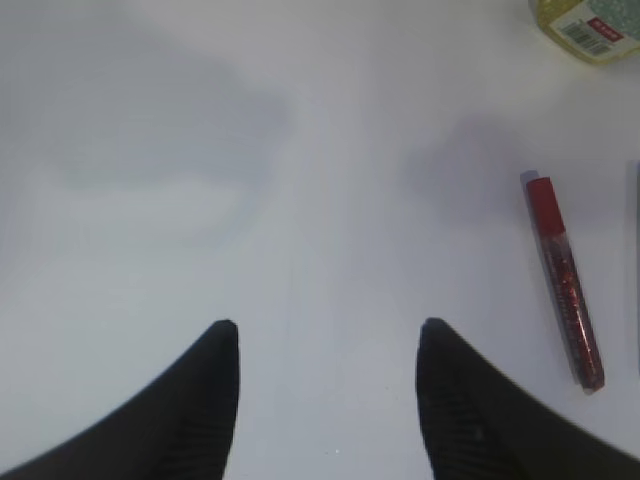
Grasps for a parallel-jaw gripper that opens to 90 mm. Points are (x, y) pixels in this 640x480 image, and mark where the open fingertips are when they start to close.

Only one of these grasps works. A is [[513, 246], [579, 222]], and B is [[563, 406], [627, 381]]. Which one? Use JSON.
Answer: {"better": "A", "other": "slips"}

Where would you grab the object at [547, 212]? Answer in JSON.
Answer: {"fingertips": [[531, 293], [589, 274]]}

